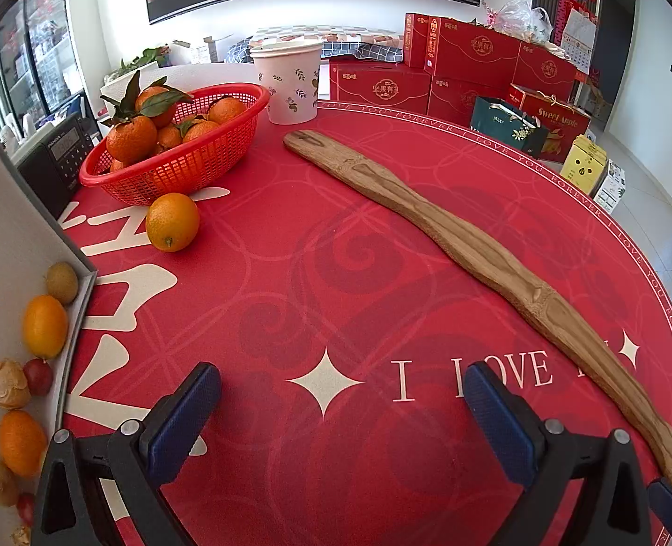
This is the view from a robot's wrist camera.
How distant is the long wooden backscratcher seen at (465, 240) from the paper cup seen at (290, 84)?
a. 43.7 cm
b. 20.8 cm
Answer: b
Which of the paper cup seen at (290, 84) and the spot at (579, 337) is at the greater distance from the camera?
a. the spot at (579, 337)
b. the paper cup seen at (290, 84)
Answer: b
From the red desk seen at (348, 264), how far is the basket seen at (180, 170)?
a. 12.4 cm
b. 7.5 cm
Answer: a
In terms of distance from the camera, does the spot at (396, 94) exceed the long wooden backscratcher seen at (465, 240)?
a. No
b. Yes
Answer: b
